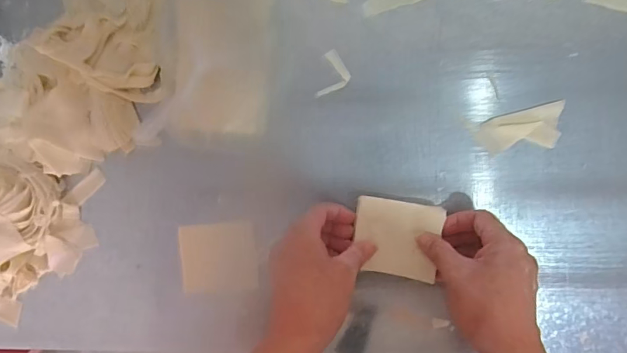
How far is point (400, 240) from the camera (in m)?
0.458
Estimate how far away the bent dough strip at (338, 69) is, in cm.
47.6
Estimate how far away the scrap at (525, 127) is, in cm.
45.8
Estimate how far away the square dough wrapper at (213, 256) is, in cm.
50.0
